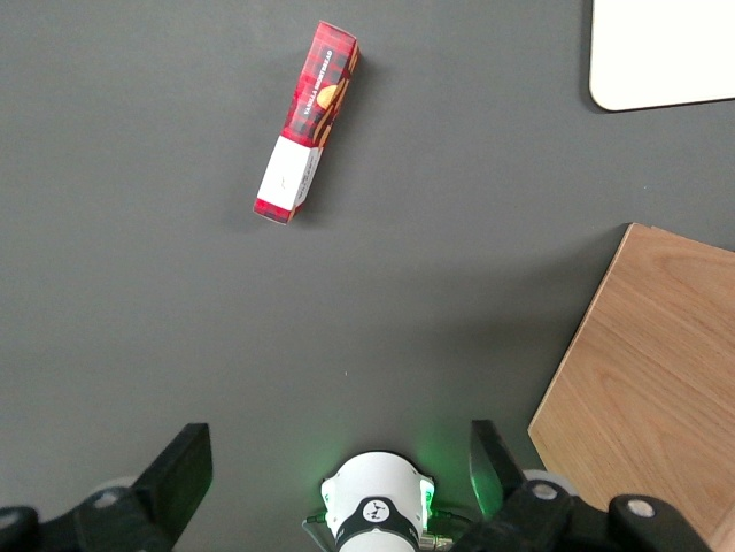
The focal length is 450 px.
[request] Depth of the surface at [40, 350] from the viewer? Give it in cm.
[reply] I'd estimate 67.9 cm.
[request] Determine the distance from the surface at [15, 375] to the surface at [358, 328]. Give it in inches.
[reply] Estimated: 21.5 in.
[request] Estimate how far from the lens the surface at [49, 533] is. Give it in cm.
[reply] Around 10.1 cm.
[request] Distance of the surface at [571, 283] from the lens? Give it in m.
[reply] Around 0.628 m.
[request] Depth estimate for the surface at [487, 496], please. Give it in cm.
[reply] Roughly 12.5 cm from the viewpoint.
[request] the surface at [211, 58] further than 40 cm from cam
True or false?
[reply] true
